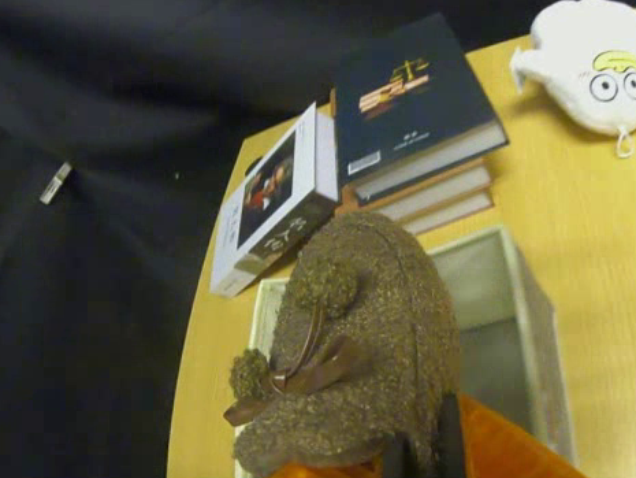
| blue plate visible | no |
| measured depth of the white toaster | not visible |
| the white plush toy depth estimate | 34.3 centimeters |
